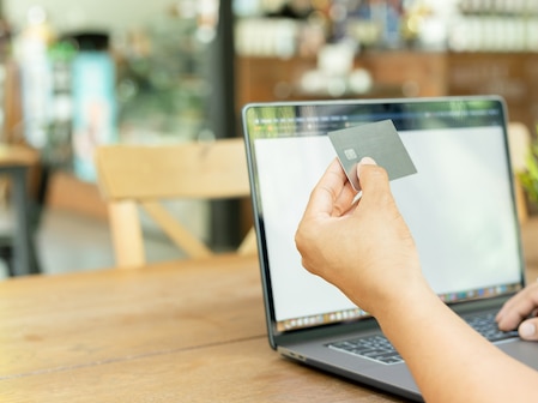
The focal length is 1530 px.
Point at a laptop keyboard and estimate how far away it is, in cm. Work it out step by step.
Pixel: (392, 356)
Edges: (330, 347), (517, 332)
Apparent size = √((517 − 330)² + (347 − 332)²) = 188 px
True size ≈ 19.3 cm
Depth = focal length × true size ÷ apparent size = 1530 × 19.3 ÷ 188 = 157.1 cm
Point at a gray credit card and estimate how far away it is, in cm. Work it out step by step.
Pixel: (373, 148)
Edges: (328, 138), (413, 162)
Apparent size = √((413 − 328)² + (162 − 138)²) = 88 px
True size ≈ 8.3 cm
Depth = focal length × true size ÷ apparent size = 1530 × 8.3 ÷ 88 = 144.3 cm
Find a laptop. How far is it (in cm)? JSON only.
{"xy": [433, 215], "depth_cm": 171.7}
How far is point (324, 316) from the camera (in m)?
1.62
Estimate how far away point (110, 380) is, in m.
1.51
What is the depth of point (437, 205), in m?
1.72
